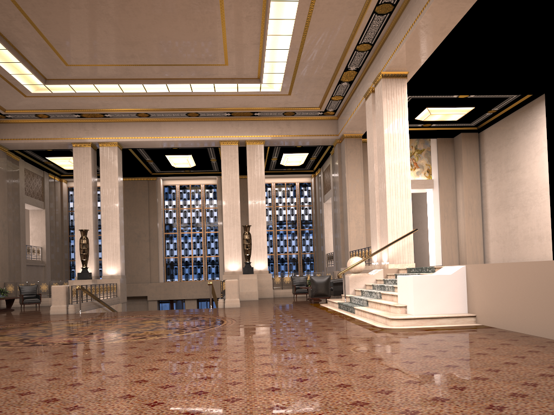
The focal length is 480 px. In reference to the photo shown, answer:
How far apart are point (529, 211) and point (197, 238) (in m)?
16.4

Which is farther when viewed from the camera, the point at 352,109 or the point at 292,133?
the point at 292,133

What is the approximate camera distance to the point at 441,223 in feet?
64.8

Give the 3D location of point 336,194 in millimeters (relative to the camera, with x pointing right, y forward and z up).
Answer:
(2496, 20183, 531)

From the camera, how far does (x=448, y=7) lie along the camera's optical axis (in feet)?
34.4

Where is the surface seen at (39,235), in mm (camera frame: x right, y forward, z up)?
(-11557, 23197, -1372)

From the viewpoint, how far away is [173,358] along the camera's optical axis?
520 centimetres

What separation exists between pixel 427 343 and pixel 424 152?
614 inches

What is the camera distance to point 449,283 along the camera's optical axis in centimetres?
795

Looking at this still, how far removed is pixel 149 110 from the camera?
18.5 m

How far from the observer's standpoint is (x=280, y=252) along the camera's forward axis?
26.5 meters

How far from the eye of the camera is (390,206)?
42.9ft

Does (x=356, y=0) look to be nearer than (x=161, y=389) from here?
No

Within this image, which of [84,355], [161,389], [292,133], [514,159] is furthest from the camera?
[292,133]

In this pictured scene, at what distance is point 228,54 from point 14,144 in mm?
10055

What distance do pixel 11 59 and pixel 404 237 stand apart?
12.1 metres

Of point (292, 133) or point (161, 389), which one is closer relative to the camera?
point (161, 389)

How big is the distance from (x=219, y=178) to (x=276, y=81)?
10614mm

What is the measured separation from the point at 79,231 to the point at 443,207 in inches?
579

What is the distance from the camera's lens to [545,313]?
586 centimetres

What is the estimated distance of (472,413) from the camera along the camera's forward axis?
9.37 feet

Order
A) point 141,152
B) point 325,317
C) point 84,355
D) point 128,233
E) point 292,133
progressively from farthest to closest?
point 128,233 → point 141,152 → point 292,133 → point 325,317 → point 84,355

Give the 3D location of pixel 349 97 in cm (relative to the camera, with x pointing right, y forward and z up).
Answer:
(260, 1766, 392)
